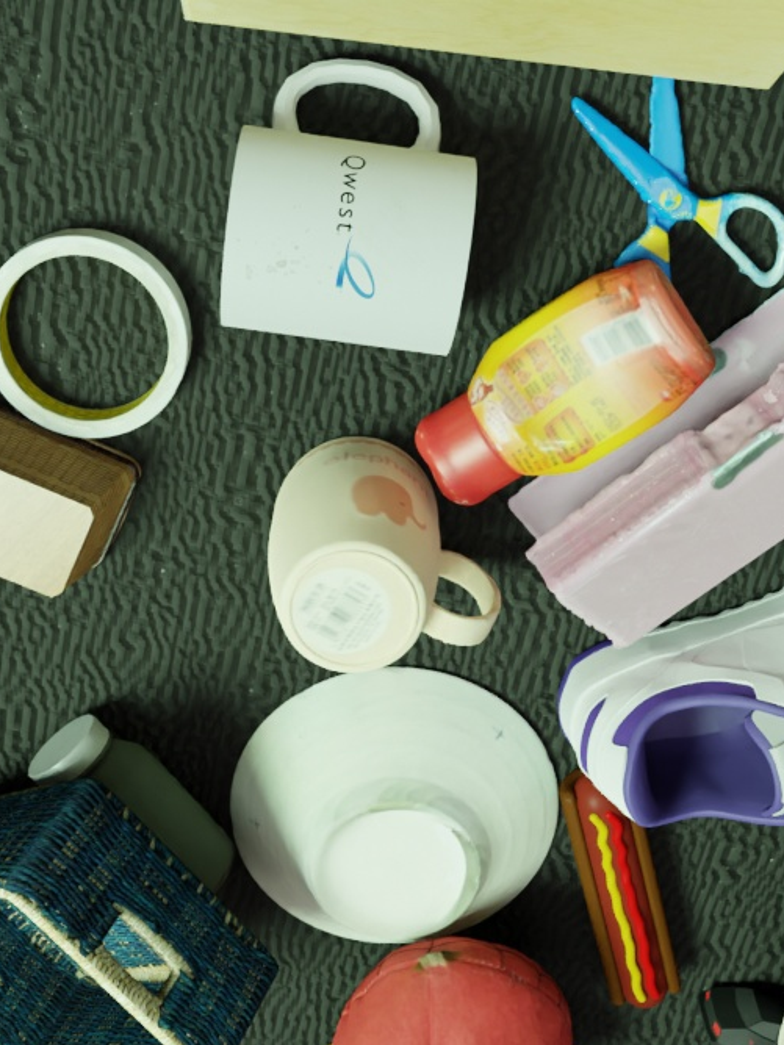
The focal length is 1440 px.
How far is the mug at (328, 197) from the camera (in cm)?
60.9
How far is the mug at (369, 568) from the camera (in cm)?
66.0
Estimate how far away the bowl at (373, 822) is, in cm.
74.8
